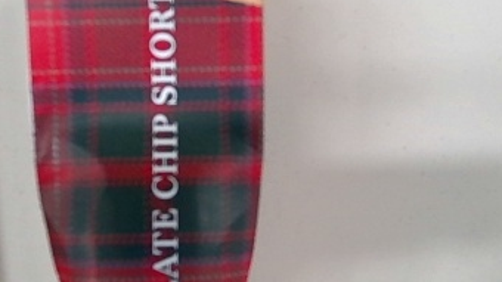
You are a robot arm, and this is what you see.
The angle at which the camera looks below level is 80°.
